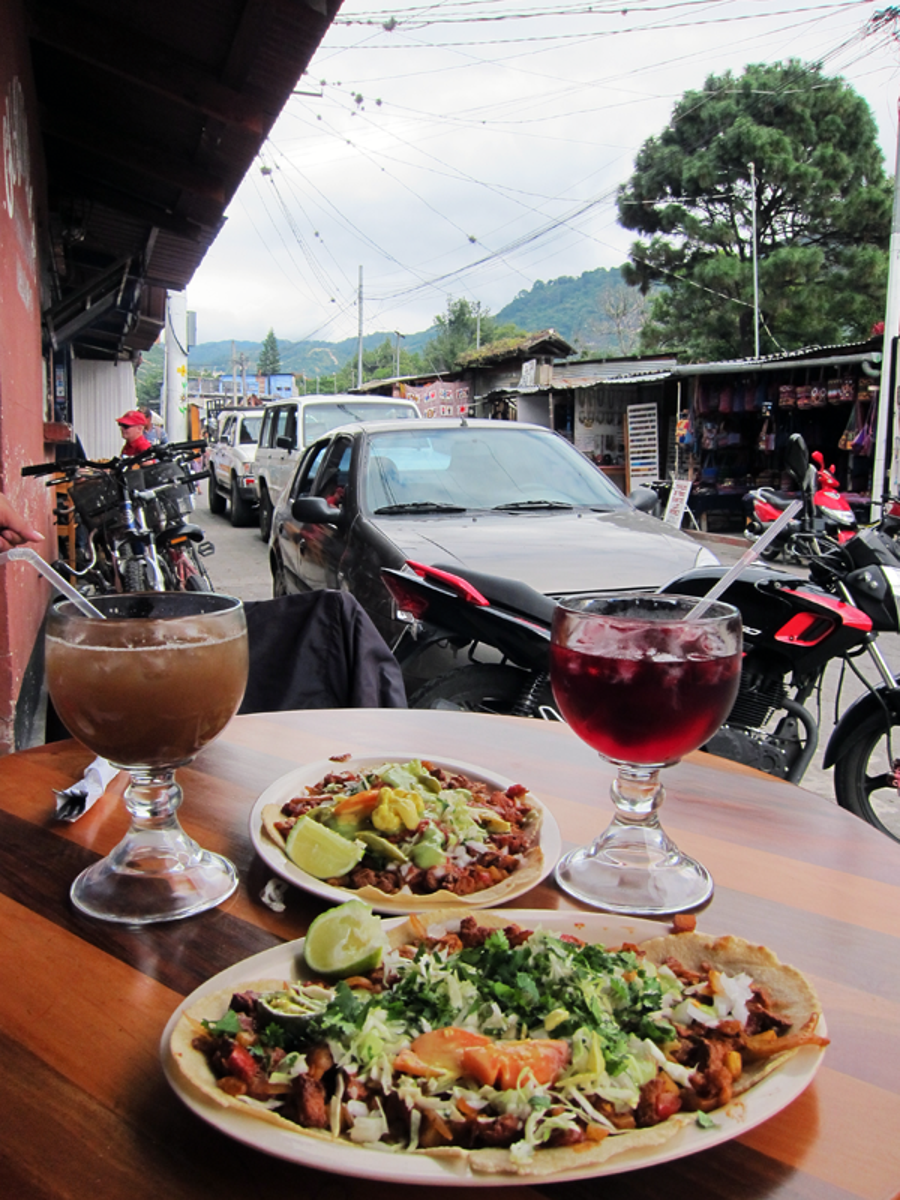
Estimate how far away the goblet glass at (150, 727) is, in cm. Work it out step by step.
Opposite edges: (146, 592), (146, 923)
Real span: about 34.4 cm
Span in pixels = 923 - 592 = 331 px
Focal length: about 920 px
Depth = focal length * real span / span in pixels = 920 * 34.4 / 331 = 95.6 cm
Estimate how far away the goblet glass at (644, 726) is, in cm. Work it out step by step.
Opposite edges: (646, 592), (646, 916)
Real span: about 35.2 cm
Span in pixels = 916 - 592 = 324 px
Depth = focal length * real span / span in pixels = 920 * 35.2 / 324 = 100.0 cm
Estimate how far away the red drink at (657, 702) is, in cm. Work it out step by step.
Opposite edges: (551, 682), (739, 682)
Real span: about 20.2 cm
Span in pixels = 739 - 551 = 188 px
Depth = focal length * real span / span in pixels = 920 * 20.2 / 188 = 98.9 cm
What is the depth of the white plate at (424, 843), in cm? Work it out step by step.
Opposite edges: (250, 834), (560, 834)
Real span: about 36.4 cm
Span in pixels = 560 - 250 = 310 px
Depth = focal length * real span / span in pixels = 920 * 36.4 / 310 = 108.0 cm
